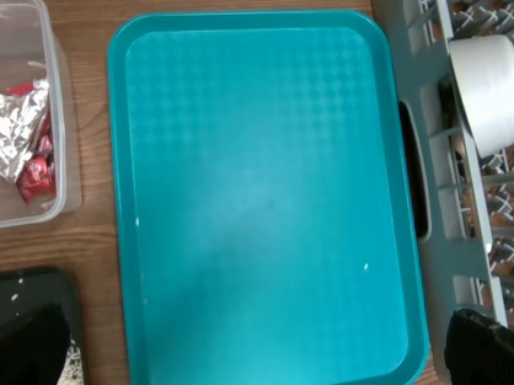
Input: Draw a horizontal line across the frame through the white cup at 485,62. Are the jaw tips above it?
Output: No.
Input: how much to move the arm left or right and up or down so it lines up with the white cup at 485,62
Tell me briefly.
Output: 19.4 centimeters to the right and 1.5 centimeters up, roughly.
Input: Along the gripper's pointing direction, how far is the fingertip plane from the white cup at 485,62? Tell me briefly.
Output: Roughly 27.9 centimeters.
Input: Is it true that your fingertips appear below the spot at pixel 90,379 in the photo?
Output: No.
